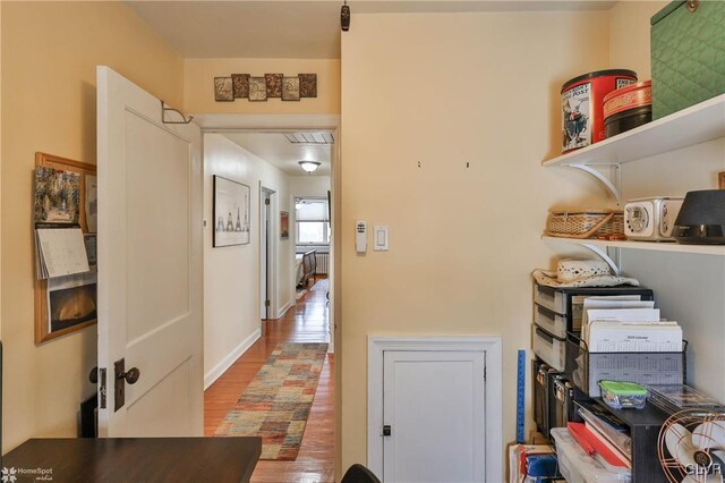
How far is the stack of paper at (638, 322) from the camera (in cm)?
116.7
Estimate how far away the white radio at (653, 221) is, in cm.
103.7
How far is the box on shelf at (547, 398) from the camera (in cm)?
152.6
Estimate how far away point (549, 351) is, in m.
1.457
